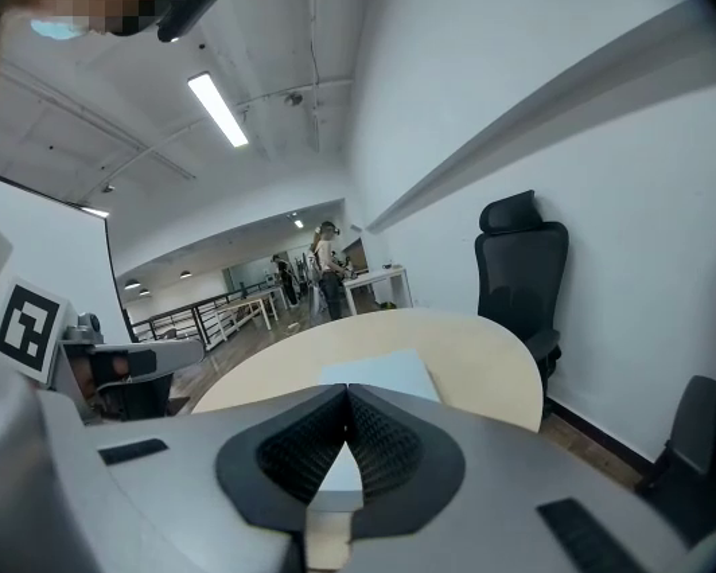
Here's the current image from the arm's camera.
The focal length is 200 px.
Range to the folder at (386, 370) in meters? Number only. 0.41
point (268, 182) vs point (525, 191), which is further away point (268, 182)
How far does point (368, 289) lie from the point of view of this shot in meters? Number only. 4.93
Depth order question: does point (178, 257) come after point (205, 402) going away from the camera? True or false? True.
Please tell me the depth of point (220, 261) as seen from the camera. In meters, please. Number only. 4.28
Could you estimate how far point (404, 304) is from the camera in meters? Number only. 2.78
